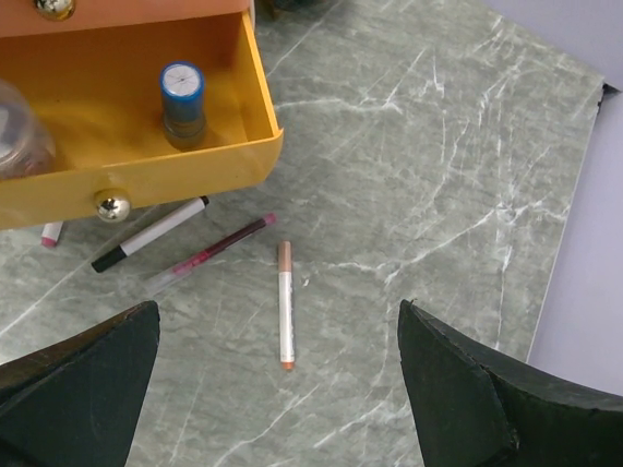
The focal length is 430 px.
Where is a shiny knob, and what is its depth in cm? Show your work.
Pixel: (114, 206)
Edge pixels: (112, 190), (112, 222)
Size in the image = 222 - 190 = 32 px
Physical size ≈ 2.0 cm
Depth = focal length * physical size / size in the image = 430 * 2.0 / 32 = 26.9 cm
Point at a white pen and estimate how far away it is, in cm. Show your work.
Pixel: (286, 248)
Edge pixels: (284, 241), (287, 369)
Size in the image = sqrt((287 - 284)^2 + (369 - 241)^2) = 128 px
Physical size ≈ 12.4 cm
Depth = focal length * physical size / size in the image = 430 * 12.4 / 128 = 41.7 cm
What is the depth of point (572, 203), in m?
0.515
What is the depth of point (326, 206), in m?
0.449
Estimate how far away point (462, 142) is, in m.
0.497
